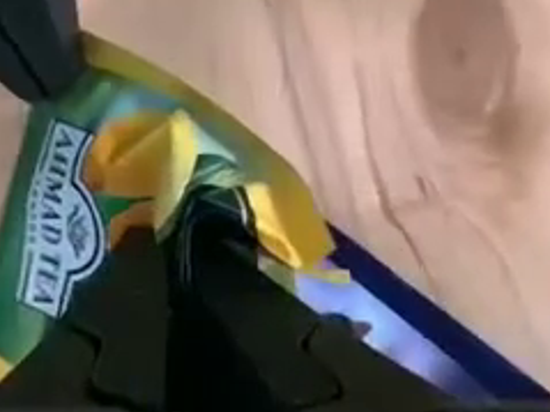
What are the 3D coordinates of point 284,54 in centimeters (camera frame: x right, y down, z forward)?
(0.1, -2.7, 13.7)

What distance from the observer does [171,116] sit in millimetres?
111

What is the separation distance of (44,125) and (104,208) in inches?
0.78

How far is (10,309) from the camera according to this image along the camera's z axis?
123 millimetres

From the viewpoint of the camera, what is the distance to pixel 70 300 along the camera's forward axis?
0.384 ft

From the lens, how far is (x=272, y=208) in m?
0.104

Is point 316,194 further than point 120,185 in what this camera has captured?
Yes

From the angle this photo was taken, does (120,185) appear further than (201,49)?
No

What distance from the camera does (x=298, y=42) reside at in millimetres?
137

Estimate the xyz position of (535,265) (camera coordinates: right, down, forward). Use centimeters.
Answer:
(3.9, 0.9, 12.9)

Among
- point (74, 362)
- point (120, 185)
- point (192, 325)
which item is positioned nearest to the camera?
point (74, 362)

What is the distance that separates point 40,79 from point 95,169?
0.018 m

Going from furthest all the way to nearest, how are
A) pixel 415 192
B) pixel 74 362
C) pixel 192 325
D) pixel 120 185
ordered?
pixel 415 192 > pixel 120 185 > pixel 192 325 > pixel 74 362

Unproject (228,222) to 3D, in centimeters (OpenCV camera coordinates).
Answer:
(-0.6, 0.2, 10.2)

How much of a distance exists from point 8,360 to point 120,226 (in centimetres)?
3.4

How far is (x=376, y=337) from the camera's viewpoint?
4.99 inches

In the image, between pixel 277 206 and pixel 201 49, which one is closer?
pixel 277 206

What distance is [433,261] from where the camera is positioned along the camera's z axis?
0.429 feet

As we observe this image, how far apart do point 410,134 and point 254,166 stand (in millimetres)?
37

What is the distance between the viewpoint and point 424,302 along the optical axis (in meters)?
0.128

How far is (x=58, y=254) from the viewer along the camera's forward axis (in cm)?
11.8
